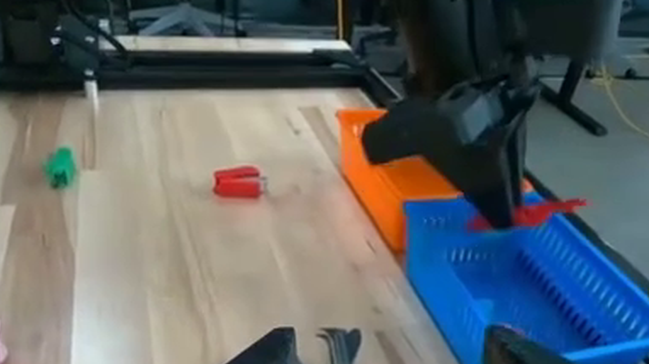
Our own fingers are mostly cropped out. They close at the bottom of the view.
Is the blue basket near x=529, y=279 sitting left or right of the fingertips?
Right

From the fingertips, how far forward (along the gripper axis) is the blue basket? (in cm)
About 28 centimeters

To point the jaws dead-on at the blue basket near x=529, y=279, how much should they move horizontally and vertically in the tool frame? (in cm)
Right 13 centimeters; down 11 centimeters

